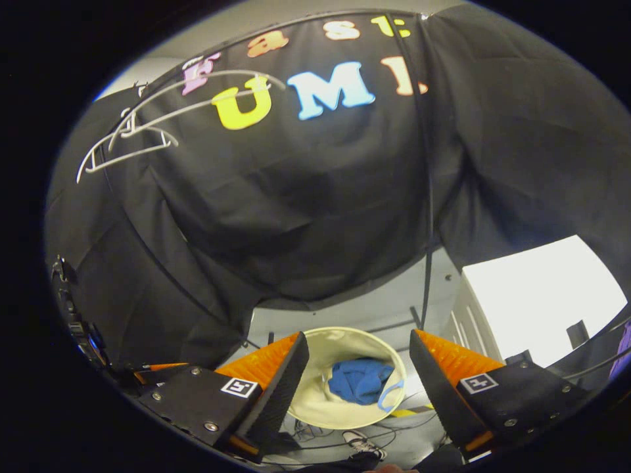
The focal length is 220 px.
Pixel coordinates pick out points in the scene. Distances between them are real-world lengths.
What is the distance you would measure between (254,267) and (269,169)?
0.56 meters

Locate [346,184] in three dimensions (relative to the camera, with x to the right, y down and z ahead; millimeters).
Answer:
(129, -258, 885)

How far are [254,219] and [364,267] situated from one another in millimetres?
626

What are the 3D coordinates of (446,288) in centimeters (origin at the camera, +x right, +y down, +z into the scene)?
(70.8, 32.6, 96.3)

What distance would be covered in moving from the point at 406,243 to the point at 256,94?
1.17m

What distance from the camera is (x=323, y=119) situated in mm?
783

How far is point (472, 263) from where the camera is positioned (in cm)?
98.5

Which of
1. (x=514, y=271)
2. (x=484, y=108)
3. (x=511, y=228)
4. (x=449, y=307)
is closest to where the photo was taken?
(x=514, y=271)

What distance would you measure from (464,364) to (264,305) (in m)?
1.23

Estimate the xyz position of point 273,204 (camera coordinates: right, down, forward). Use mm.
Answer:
(-195, -161, 933)

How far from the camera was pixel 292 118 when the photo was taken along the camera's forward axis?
78.4cm

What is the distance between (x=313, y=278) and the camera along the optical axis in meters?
1.10

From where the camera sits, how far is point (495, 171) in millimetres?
631

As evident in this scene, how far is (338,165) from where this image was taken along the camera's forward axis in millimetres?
844

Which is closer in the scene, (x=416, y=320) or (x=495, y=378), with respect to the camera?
(x=495, y=378)

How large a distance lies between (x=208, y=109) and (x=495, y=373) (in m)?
1.24

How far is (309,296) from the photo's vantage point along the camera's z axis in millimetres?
1132

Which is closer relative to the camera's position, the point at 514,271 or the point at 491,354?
the point at 491,354

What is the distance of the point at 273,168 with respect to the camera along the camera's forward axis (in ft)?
2.86

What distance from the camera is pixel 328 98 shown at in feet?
2.41

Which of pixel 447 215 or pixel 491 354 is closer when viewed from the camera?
pixel 491 354

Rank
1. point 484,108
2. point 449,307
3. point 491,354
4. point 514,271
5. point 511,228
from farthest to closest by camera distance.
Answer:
point 449,307, point 511,228, point 484,108, point 514,271, point 491,354

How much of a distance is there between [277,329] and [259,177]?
0.88 meters
